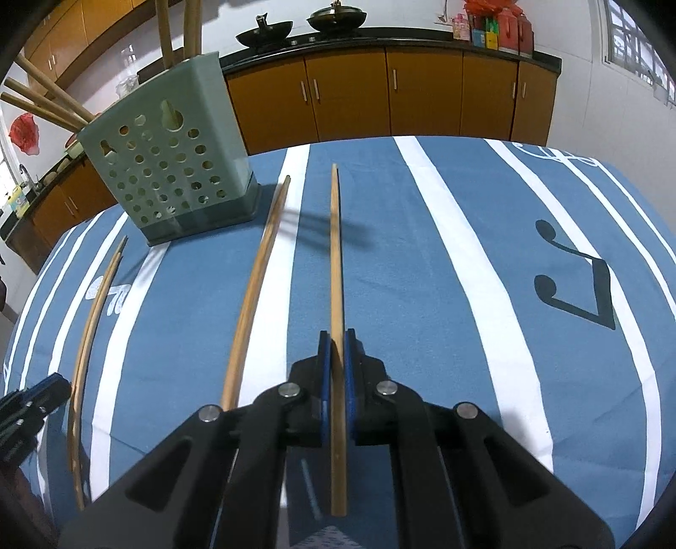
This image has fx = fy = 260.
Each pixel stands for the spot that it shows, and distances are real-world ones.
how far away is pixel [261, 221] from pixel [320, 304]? 10.0 centimetres
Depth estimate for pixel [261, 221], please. 20.6 centimetres
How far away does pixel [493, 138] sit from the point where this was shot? 119.9 centimetres
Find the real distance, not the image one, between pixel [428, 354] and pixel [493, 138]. 165.1 centimetres
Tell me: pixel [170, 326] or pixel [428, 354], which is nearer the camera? pixel [428, 354]
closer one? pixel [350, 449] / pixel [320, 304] pixel [350, 449]
